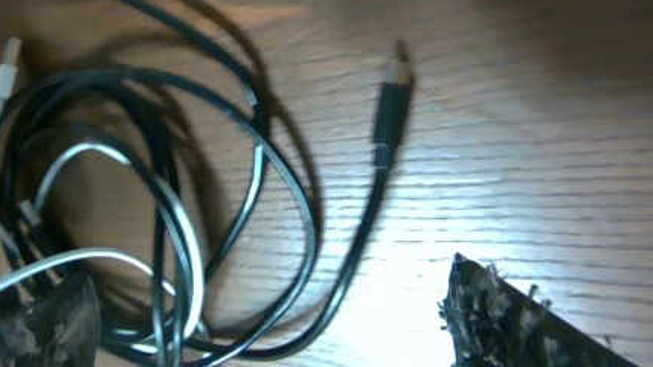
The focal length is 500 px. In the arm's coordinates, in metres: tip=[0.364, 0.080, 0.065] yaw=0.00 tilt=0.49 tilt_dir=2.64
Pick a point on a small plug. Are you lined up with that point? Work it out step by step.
Small plug: at (397, 81)
Going straight down, the gripper lands at: (359, 206)
Offset right in the picture: about 0.011 m
Offset up in the picture: about 0.041 m
Picture right, in the arm's axes = (cos(yaw), sin(yaw)) = (cos(0.00), sin(0.00)) = (1.000, 0.000)
Picture up, in the arm's axes = (-sin(yaw), cos(yaw)) = (0.000, 1.000)
Move = offset right * picture right + offset up * picture up = 0.011 * (1.000, 0.000) + 0.041 * (0.000, 1.000) = (0.011, 0.041) m
Goal = tip + move = (0.364, 0.080) + (0.011, 0.041) = (0.375, 0.121) m
Distance to move = sqrt(0.011^2 + 0.041^2) = 0.042 m
Lined up (within 0.02 m)? 0.042 >= 0.02, so no
